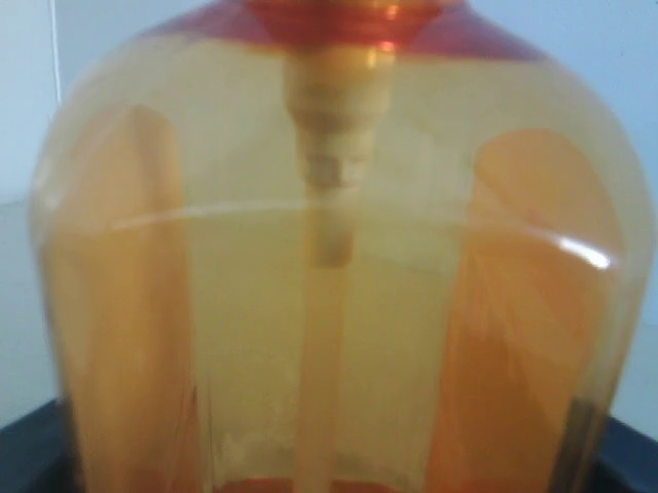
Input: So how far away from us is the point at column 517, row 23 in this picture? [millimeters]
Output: Approximately 448 millimeters.
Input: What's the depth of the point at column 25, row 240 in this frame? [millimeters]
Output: Approximately 562 millimeters.
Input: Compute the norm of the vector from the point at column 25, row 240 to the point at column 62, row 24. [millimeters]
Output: Approximately 289 millimeters.
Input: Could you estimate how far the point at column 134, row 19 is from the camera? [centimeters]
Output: Approximately 60.5 centimeters.
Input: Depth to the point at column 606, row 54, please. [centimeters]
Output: Approximately 42.7 centimeters.
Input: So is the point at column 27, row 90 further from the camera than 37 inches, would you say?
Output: No.
